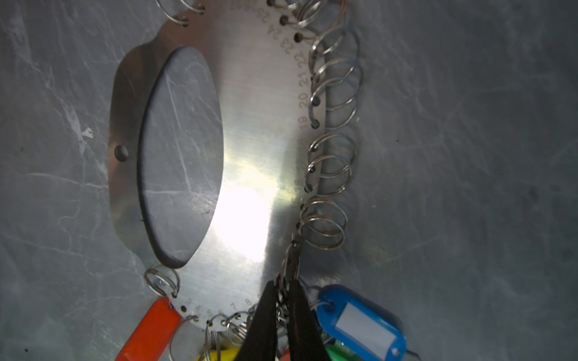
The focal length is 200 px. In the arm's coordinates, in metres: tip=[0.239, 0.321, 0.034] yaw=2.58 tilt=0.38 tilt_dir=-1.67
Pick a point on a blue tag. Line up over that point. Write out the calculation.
Blue tag: at (350, 321)
Going straight down, the gripper lands at: (285, 268)
Offset right in the image ≈ 0.034 m
Offset up in the image ≈ -0.022 m
Image right, in the arm's axes = (cos(yaw), sin(yaw)) = (cos(2.58), sin(2.58)) = (-0.846, 0.533)
Image up, in the arm's axes = (-sin(yaw), cos(yaw)) = (-0.533, -0.846)
Move = offset right * image right + offset up * image up = 0.034 * (-0.846, 0.533) + (-0.022) * (-0.533, -0.846) = (-0.017, 0.037) m
New position = tip + move = (0.239, 0.321) + (-0.017, 0.037) = (0.222, 0.358) m
Distance to move = sqrt((-0.017)^2 + 0.037^2) = 0.041 m
Lined up already (within 0.02 m)? 0.041 >= 0.02, so no
